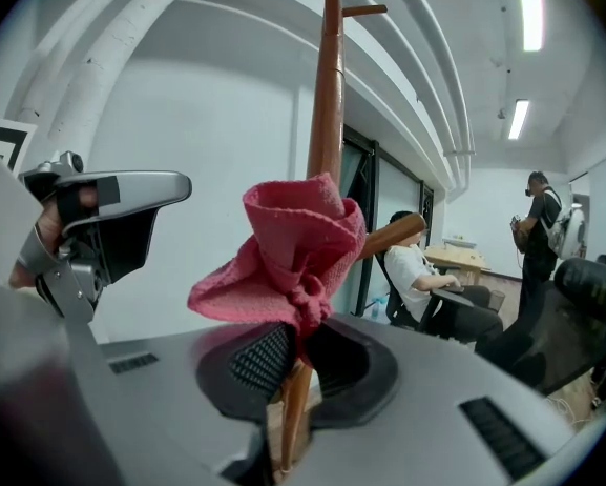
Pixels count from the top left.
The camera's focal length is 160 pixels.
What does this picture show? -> A wide-angle view from a gripper shows a bunched pink cloth by a brown wooden stand with pegs, another gripper-like device at left, and a seated person and a standing person with a backpack at right.
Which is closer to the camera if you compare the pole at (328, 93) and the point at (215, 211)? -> The pole at (328, 93)
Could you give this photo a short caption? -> A gripper reaches a pink cloth by a wooden stand in a white room with people in the background.
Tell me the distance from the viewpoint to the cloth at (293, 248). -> About 8.5 centimeters
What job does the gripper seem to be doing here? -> Handling a cloth at a wooden stand
